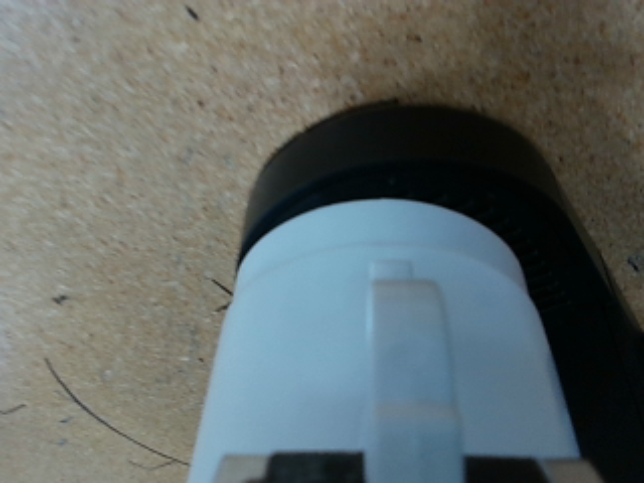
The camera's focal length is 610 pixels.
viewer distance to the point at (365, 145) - 0.184 metres
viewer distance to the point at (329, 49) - 0.185 metres
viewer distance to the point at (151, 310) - 0.279 metres
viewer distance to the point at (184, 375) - 0.319 metres
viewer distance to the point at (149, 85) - 0.195 metres
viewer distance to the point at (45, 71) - 0.192 metres
